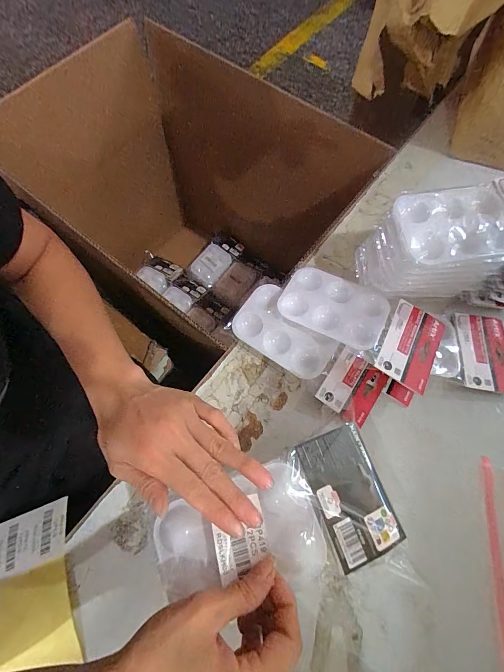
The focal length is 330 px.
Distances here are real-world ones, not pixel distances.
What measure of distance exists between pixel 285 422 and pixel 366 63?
0.63m

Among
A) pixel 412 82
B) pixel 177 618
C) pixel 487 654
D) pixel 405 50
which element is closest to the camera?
pixel 177 618

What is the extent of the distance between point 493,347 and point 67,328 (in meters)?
0.48

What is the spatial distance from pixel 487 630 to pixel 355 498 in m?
0.21

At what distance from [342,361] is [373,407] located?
0.07 metres

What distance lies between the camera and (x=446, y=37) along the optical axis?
1.399 ft

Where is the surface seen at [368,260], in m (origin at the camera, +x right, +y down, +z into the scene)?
(0.148, -0.096, 0.416)

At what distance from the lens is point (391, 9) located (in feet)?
1.73

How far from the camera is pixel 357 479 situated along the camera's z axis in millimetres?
278

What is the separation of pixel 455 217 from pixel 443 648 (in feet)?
1.38

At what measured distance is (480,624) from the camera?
12.39 inches

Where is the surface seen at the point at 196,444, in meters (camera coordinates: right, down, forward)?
(-0.042, 0.083, 0.249)

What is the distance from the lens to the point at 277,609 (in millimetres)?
214

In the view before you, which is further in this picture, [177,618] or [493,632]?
[493,632]

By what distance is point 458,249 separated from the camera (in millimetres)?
321

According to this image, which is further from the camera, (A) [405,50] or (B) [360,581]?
(A) [405,50]

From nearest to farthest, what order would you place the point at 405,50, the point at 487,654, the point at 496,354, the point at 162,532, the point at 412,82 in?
the point at 162,532 → the point at 487,654 → the point at 496,354 → the point at 405,50 → the point at 412,82

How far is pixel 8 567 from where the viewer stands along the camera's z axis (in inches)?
13.34

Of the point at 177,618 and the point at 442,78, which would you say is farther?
the point at 442,78

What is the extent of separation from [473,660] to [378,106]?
84.4 centimetres

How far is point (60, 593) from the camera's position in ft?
1.04

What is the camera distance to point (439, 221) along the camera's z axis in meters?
0.33

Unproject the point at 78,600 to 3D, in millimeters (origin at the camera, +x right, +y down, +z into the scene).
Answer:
(-170, 259, 318)
